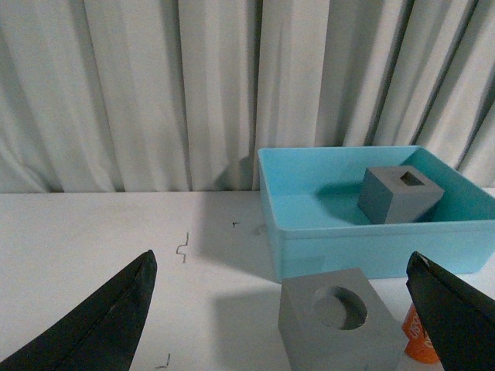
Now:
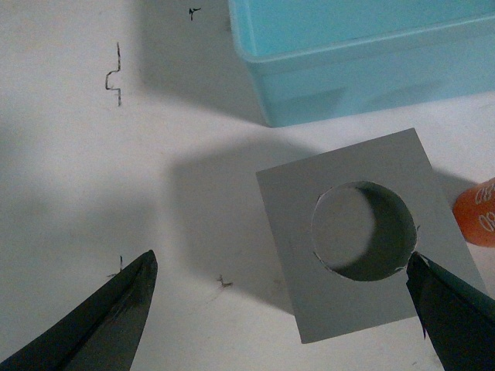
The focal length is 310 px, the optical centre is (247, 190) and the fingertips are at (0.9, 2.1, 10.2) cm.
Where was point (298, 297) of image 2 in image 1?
[309, 339]
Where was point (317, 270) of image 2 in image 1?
[320, 326]
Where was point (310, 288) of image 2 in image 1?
[316, 334]
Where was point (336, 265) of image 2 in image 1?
[329, 326]
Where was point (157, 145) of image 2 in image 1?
[206, 286]
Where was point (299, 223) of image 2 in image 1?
[307, 302]
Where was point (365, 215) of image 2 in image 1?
[341, 309]
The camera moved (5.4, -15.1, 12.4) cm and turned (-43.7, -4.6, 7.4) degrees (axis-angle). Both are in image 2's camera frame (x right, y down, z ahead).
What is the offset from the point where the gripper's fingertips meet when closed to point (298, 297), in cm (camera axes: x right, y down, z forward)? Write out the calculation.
Same point in image 1: (309, 339)
Lens distortion: small
With the camera's turn undone = (309, 339) rotated by (43.7, 4.6, -7.4) degrees = (336, 79)
Disparity in y = 79 - 297 = -218 px
Pixels from centre = 79 - 190 = -111 px
Depth = (focal length · move down - pixels from centre · move ahead) / disparity = (310 · (-15.1) - (-111) · 12.4) / (-218) = (-4681 - (-1376.4)) / (-218) = -3304.6 / (-218) = 15.2 cm
Right of the camera = (x - centre x) · depth / focal length = (298 - 247) · 15.2 / 310 = 2.5 cm
Down from the camera = (y - centre y) · depth / focal length = (297 - 190) · 15.2 / 310 = 5.2 cm
From the fingertips = (right, down, depth) - fingertips = (2.5, 5.2, 15.2) - (0.9, 2.1, 10.2) = (1.6, 3.1, 5.0) cm
Between the fingers? no
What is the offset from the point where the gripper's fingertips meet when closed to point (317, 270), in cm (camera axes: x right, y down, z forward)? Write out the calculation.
Same point in image 1: (320, 326)
Lens distortion: small
With the camera's turn undone = (320, 326) rotated by (43.7, 4.6, -7.4) degrees = (348, 65)
Disparity in y = 65 - 270 = -205 px
Pixels from centre = 65 - 190 = -125 px
Depth = (focal length · move down - pixels from centre · move ahead) / disparity = (310 · (-15.1) - (-125) · 12.4) / (-205) = (-4681 - (-1550)) / (-205) = -3131 / (-205) = 15.3 cm
Right of the camera = (x - centre x) · depth / focal length = (317 - 247) · 15.3 / 310 = 3.5 cm
Down from the camera = (y - centre y) · depth / focal length = (270 - 190) · 15.3 / 310 = 3.9 cm
From the fingertips = (right, down, depth) - fingertips = (3.5, 3.9, 15.3) - (0.9, 2.1, 10.2) = (2.6, 1.8, 5.1) cm
Between the fingers? no
